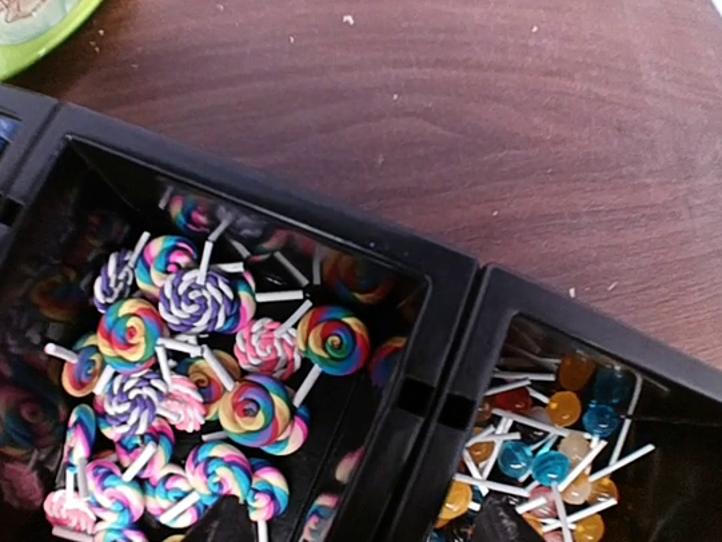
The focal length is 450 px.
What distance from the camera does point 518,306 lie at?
0.325ft

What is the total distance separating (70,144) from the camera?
10.1 cm

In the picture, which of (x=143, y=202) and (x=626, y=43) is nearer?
(x=143, y=202)

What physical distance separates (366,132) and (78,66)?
0.525 ft

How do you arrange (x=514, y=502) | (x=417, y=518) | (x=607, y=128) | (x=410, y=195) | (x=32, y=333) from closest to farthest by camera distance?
(x=417, y=518), (x=32, y=333), (x=514, y=502), (x=410, y=195), (x=607, y=128)

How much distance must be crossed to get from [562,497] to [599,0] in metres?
0.294

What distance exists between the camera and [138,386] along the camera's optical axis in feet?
0.471

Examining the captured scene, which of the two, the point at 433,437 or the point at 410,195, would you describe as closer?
the point at 433,437

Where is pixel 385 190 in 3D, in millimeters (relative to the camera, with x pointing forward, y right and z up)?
(188, 10, 34)

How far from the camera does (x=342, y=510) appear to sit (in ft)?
0.282

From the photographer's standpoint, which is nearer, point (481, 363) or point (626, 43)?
point (481, 363)

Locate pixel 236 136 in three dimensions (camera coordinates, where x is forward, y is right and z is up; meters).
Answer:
(0.188, -0.054, 0.059)

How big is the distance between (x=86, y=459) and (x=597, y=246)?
9.18 inches

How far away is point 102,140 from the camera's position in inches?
3.97

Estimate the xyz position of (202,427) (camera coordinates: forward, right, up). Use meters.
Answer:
(0.155, -0.059, -0.059)

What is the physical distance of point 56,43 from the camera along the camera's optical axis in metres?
0.175

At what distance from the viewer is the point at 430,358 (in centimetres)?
9.4

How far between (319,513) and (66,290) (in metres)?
0.115

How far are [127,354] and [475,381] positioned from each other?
0.116 metres

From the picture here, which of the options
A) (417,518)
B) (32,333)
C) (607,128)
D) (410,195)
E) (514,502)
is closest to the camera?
(417,518)

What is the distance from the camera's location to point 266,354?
160mm

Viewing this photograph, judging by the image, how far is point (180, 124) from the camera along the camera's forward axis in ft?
0.614

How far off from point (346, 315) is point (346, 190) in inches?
2.16
